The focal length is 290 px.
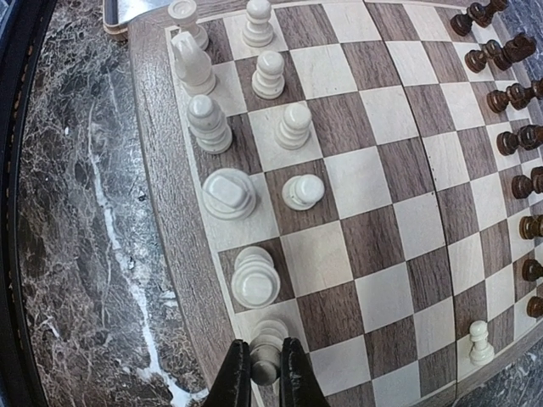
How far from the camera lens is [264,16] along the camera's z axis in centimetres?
11.6

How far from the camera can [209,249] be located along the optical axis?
5.19 inches

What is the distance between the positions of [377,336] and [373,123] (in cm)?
11.1

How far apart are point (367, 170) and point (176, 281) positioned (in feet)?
0.35

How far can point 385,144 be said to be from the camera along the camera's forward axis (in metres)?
0.14

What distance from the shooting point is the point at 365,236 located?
0.14 m

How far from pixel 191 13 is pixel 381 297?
16.2cm

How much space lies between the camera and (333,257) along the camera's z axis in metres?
0.13

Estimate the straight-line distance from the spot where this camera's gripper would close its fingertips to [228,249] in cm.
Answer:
5.2

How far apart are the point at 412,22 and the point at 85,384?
1.059 feet

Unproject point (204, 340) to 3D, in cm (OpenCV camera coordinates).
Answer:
(-2.9, 6.6, 12.9)

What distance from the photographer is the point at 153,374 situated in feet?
0.49

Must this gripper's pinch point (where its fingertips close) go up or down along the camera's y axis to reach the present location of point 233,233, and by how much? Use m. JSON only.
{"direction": "up", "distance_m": 0.038}

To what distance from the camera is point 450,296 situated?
0.448 feet

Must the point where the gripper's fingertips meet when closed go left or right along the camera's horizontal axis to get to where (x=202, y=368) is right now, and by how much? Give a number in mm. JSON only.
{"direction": "left", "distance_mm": 31}

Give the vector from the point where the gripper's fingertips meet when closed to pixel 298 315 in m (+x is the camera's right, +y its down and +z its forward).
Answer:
(0.016, 0.002, 0.038)

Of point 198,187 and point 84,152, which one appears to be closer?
point 198,187

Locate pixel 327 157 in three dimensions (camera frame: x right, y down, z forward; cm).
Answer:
(3.1, -2.2, 13.7)

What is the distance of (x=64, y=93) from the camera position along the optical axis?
156 mm

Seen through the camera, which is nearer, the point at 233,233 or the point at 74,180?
the point at 233,233

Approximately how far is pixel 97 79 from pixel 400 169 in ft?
0.63

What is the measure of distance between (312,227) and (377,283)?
4.4cm

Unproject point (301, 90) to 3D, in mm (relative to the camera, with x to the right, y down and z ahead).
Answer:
(19, -57, 138)

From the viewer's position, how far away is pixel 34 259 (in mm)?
149
